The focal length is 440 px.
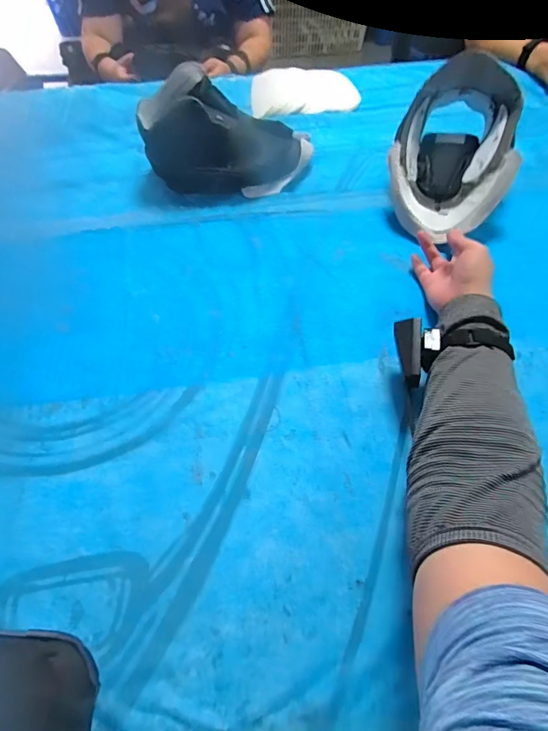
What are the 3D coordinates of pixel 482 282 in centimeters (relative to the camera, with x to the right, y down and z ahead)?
(24.4, -9.7, 51.0)

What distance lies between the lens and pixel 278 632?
1.234ft

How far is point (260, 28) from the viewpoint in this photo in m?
1.27

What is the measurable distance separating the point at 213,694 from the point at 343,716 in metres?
0.10

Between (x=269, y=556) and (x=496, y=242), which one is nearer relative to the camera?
(x=269, y=556)

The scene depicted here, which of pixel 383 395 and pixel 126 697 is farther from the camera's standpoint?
pixel 383 395

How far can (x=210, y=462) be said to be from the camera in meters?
0.46

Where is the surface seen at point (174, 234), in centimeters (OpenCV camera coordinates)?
(-15.4, -20.3, 67.7)

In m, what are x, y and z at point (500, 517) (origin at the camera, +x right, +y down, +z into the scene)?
(0.152, 0.102, 0.294)

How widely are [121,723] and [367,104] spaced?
103.1 cm

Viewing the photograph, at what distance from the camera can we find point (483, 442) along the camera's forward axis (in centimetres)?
35.1

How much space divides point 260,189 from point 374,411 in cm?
44.1

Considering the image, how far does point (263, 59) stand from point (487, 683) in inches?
59.05

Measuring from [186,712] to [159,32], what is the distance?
1565 mm

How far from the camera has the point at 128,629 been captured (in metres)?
0.38

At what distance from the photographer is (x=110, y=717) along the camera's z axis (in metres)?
0.34

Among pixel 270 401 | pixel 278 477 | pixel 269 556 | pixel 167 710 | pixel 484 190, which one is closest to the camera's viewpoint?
pixel 167 710

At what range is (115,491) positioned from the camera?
448mm

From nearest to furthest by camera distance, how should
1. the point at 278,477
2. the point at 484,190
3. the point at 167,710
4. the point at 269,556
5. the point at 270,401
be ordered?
the point at 167,710, the point at 269,556, the point at 278,477, the point at 270,401, the point at 484,190

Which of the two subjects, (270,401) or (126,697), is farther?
(270,401)

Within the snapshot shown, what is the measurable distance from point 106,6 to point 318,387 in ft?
4.58

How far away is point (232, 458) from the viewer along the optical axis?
1.528 feet

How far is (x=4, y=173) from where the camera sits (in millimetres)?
786
